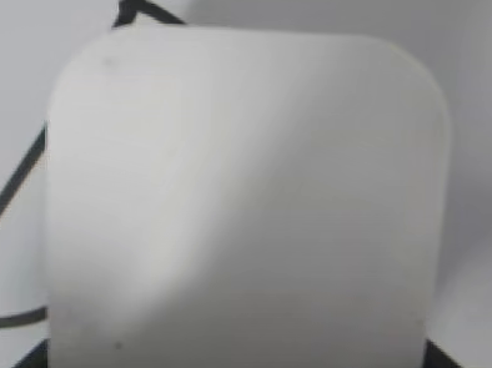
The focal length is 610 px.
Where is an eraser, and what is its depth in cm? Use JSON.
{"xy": [237, 295], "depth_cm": 9.4}
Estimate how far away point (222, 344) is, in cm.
9.5
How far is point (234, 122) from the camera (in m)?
0.09
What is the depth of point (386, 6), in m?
0.15
